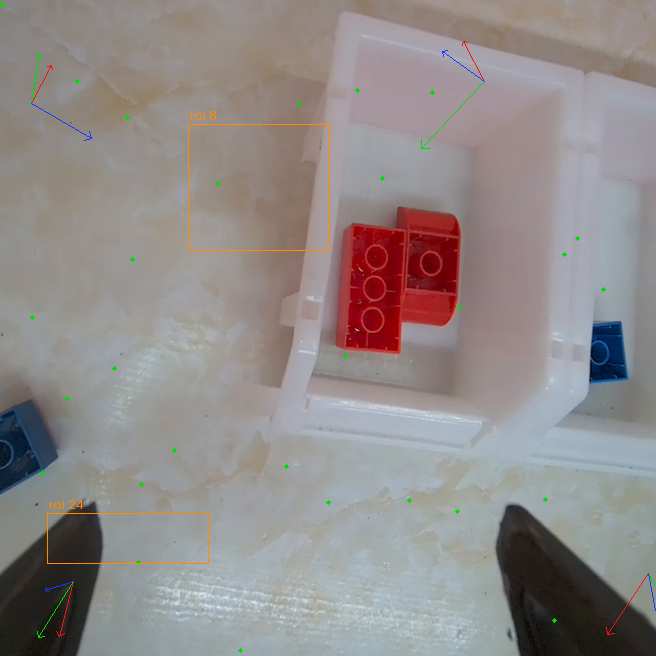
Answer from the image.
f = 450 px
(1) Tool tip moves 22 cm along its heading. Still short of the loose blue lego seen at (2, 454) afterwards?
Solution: no
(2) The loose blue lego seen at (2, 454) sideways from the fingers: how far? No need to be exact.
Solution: left 14 cm
